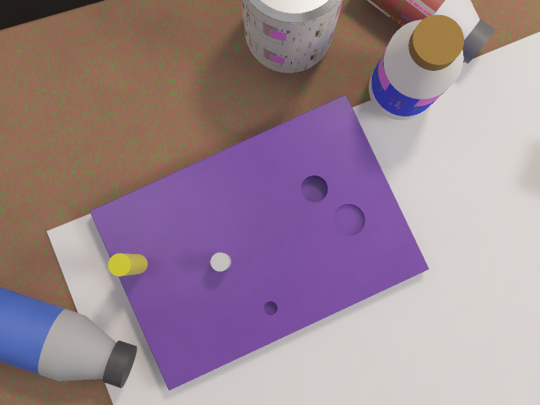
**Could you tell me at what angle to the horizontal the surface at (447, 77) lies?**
Approximately 64°

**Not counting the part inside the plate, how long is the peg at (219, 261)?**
Approximately 2.3cm

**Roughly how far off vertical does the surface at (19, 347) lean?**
Approximately 76°

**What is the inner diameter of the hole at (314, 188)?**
Approximately 2.0cm

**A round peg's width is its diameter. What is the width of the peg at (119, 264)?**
Approximately 1.4cm

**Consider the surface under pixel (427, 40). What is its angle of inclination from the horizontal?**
Approximately 0°

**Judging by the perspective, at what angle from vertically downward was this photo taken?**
Approximately 5°

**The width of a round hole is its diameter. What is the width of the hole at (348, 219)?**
Approximately 2.3cm

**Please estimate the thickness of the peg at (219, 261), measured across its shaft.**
Approximately 1.3cm

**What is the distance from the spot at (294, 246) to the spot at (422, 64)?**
Approximately 16.0cm

